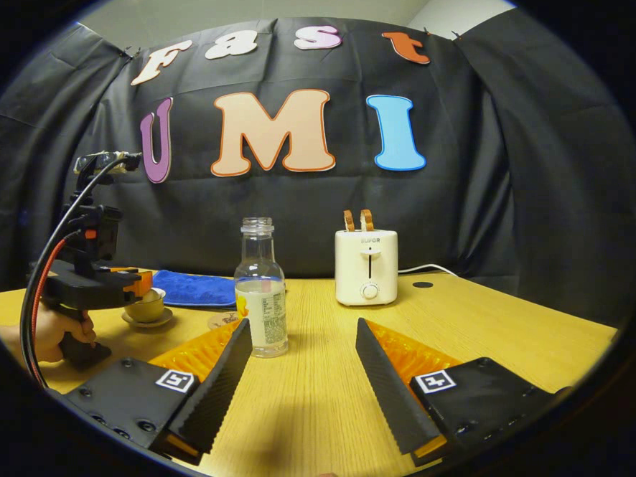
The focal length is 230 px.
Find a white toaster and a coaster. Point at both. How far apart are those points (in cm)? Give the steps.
White toaster: pixel (363, 248), depth: about 45.2 cm
Coaster: pixel (162, 320), depth: about 30.8 cm
Gap in the image plane: about 39.2 cm
Depth gap = 45.2 - 30.8 = 14.4 cm
Distance = sqrt(gap in the image plane^2 + depth gap^2) = sqrt(39.2^2 + 14.4^2) = 41.8 cm
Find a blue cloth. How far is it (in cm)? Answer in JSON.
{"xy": [191, 291], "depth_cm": 46.3}
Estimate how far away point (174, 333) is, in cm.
29.6
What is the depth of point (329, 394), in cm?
18.1
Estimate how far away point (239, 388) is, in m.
0.185
